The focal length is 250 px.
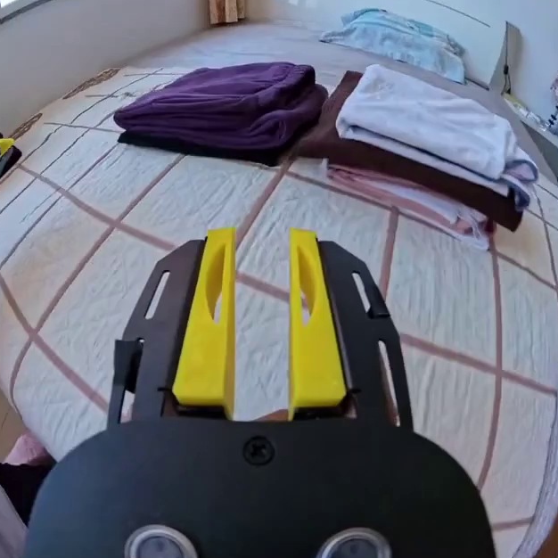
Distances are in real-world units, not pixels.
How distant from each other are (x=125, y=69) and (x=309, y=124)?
1106 mm

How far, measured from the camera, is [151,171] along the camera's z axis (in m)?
0.378

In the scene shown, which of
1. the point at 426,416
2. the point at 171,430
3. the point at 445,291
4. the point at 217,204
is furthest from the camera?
the point at 217,204

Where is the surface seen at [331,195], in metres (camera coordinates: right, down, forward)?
(0.080, -0.125, 0.362)

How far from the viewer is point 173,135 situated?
387 millimetres

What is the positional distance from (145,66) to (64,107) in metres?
0.401

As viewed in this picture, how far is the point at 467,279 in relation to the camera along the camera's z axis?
300mm

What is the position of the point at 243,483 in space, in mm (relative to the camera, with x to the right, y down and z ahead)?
(-7, 42, 41)

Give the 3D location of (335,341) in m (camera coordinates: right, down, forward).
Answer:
(0.018, 0.020, 0.076)

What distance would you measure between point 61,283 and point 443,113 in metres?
0.596

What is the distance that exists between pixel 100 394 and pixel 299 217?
33.0 centimetres

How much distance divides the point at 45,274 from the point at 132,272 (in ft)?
0.524

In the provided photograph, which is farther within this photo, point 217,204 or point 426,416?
point 217,204

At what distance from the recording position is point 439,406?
22.0 cm

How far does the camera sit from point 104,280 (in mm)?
273

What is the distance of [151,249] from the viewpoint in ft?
0.984

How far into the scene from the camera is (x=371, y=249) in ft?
1.036

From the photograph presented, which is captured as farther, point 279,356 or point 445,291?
point 445,291

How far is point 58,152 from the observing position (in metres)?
0.429

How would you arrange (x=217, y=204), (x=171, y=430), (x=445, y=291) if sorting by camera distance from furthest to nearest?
(x=217, y=204), (x=445, y=291), (x=171, y=430)

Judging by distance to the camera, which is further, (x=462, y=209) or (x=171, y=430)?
(x=462, y=209)

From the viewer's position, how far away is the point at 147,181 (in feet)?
1.199

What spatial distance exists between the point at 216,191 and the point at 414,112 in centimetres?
31.0
